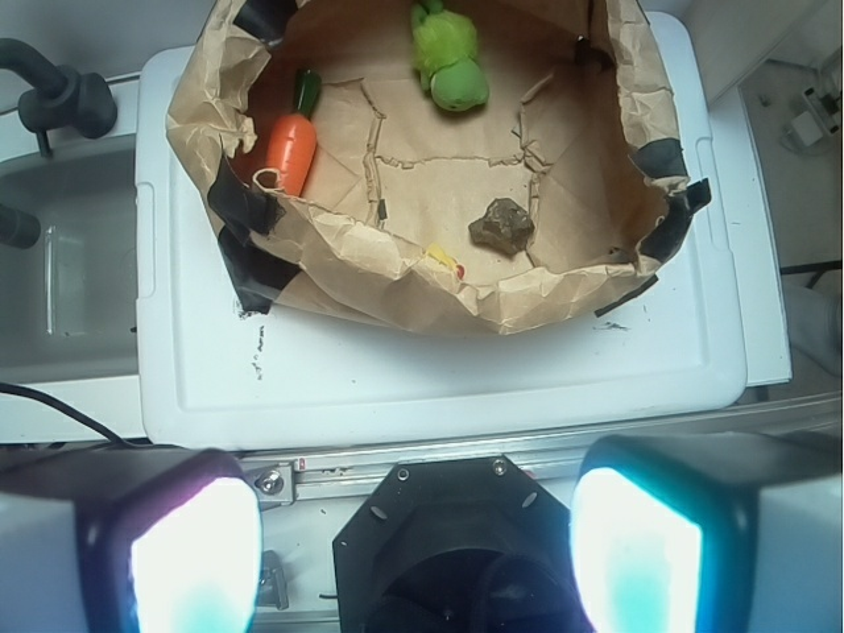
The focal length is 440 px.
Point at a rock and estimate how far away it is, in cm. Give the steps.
Position in the image: (501, 223)
Edge pixels: (485, 214), (524, 250)
Apparent span = √((524 - 485)² + (250 - 214)²) = 53 px
Real span ≈ 3.5 cm
Distance from the camera = focal length × real span / apparent span = 440 × 3.5 / 53 = 29.1 cm
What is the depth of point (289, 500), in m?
0.288
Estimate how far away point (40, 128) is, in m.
0.339
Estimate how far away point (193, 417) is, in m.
0.295
